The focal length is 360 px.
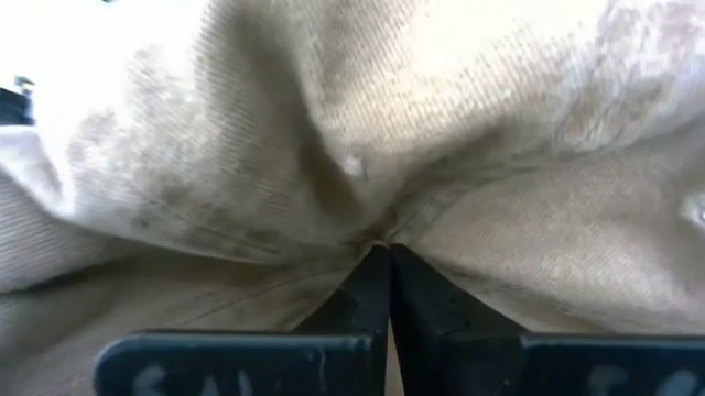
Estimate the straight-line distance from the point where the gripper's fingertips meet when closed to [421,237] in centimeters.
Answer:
1.3

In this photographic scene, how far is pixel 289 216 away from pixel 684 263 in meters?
0.112

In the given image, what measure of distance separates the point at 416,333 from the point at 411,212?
0.043m

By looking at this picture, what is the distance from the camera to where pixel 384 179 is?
0.276ft

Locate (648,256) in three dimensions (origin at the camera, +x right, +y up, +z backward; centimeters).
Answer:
(8.3, -1.6, -10.0)

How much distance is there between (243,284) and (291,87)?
7.2cm

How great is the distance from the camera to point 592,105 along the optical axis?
75 mm

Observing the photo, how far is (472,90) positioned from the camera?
0.231 feet

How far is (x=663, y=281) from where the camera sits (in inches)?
3.93

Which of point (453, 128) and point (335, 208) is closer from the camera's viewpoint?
point (453, 128)

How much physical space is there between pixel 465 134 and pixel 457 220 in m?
0.039

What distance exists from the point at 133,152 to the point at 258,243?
0.038 m

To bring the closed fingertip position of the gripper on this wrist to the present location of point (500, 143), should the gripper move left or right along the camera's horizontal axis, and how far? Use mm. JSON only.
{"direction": "right", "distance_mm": 23}

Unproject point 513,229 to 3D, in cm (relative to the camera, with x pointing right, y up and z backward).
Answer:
(4.6, -0.8, -10.3)

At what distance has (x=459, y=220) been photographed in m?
0.107

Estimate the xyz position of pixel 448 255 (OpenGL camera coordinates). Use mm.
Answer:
(28, -16, -107)

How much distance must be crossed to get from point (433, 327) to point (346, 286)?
21 millimetres

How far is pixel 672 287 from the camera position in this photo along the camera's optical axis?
100mm

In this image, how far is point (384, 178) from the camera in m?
0.084

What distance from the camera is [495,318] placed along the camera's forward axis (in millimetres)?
64

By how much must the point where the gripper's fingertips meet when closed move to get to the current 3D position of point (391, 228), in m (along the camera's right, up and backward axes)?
(0.001, 0.011, -0.001)

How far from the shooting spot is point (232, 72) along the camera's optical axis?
0.072 metres

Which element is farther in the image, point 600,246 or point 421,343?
point 600,246

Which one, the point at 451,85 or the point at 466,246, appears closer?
the point at 451,85
